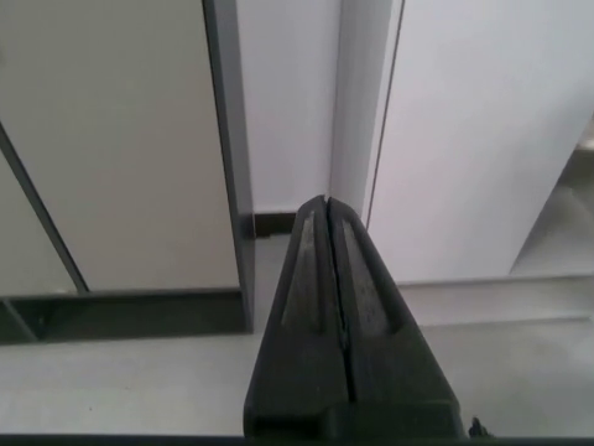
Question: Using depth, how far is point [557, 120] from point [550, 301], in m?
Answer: 0.44 m

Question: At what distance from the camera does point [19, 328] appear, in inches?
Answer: 29 in

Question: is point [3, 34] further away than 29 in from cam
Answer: No

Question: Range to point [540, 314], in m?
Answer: 0.80 m

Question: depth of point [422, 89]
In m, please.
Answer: 0.46 m

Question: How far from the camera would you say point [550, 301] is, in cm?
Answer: 79 cm

